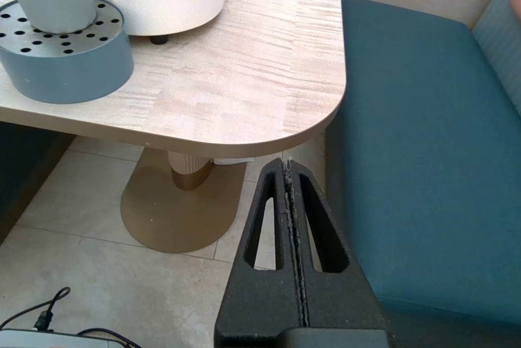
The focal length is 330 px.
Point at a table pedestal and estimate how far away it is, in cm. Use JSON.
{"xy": [176, 219], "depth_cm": 106.6}
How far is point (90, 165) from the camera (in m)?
1.169
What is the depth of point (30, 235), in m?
0.996
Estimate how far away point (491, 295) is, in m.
0.560
